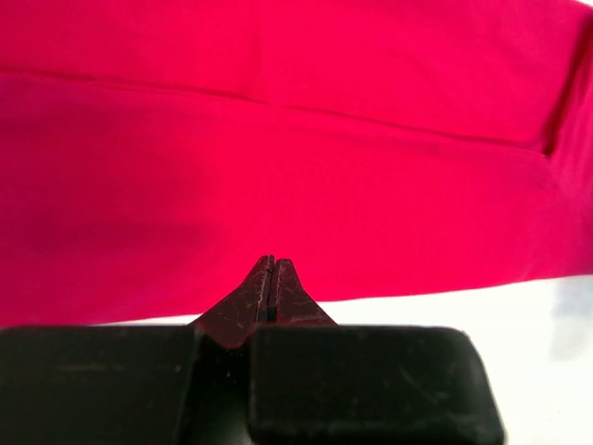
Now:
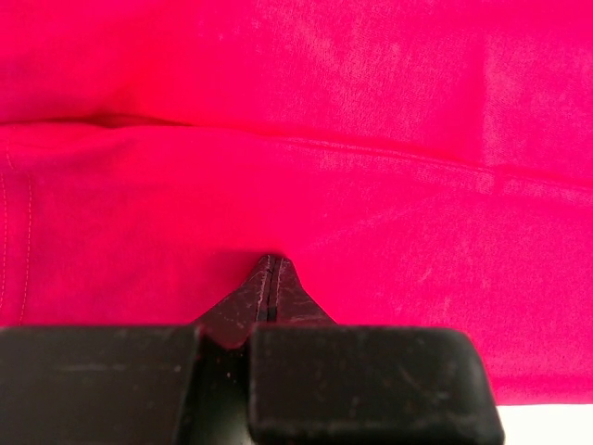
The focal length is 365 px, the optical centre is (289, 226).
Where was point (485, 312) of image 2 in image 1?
[300, 214]
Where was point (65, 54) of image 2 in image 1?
out of view
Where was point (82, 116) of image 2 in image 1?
out of view
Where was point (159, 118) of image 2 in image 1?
out of view
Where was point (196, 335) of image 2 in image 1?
on the gripper
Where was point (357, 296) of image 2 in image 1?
[189, 208]
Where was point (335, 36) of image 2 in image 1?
out of view
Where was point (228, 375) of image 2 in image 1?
on the gripper
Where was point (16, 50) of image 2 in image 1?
out of view
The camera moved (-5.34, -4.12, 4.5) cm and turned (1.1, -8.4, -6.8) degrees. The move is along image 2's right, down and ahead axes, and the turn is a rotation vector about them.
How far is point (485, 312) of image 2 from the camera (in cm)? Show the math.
In image 1: (300, 214)
Lens distortion: small
Corrected for the turn = (300, 214) rotated by (-1.1, 8.4, 6.8) degrees = (355, 225)
Shift in x = 355 - 485 = -130 px
Pixels from centre = 355 - 289 = 66 px
Depth = (focal length * move right - pixels from centre * move ahead) / shift = (365 * (-5.34) - 66 * 4.5) / (-130) = (-1949.1 - 297) / (-130) = -2246.1 / (-130) = 17.3 cm
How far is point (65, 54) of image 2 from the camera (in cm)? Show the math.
In image 1: out of view, so can't triangulate
Depth ≈ 11.7 cm
